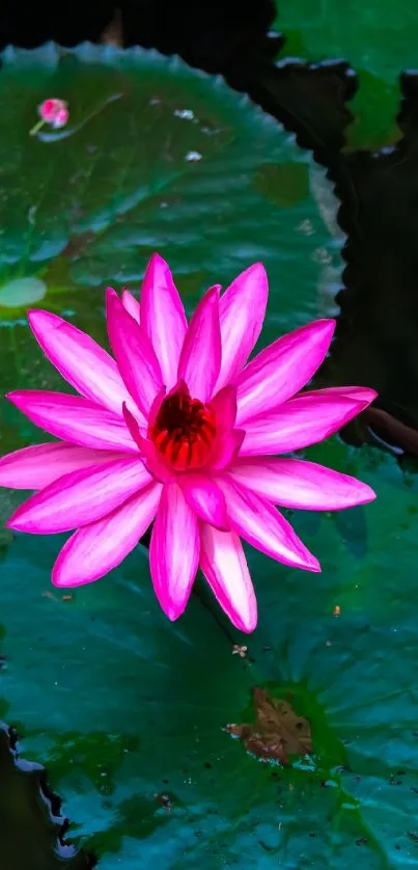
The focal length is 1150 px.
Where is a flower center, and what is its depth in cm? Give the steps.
Pixel: (184, 431)
Edges: (179, 389), (187, 469)
Apparent size = √((187 - 179)² + (469 - 389)²) = 80 px
Actual size ≈ 3.8 cm
Distance = focal length × actual size / apparent size = 1150 × 3.8 / 80 = 54.6 cm
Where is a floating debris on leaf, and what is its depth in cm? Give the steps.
Pixel: (274, 730)
Edges: (229, 724), (311, 751)
Apparent size = √((311 - 229)² + (751 - 724)²) = 86 px
Actual size ≈ 4.6 cm
Distance = focal length × actual size / apparent size = 1150 × 4.6 / 86 = 61.5 cm
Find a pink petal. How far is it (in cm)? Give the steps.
Pixel: (301, 484)
Edges: (229, 470), (374, 497)
Apparent size = √((374 - 229)² + (497 - 470)²) = 147 px
Actual size ≈ 7.2 cm
Distance = focal length × actual size / apparent size = 1150 × 7.2 / 147 = 56.3 cm
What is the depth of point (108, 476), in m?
0.553
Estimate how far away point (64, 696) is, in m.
0.634
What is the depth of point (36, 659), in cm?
63.9
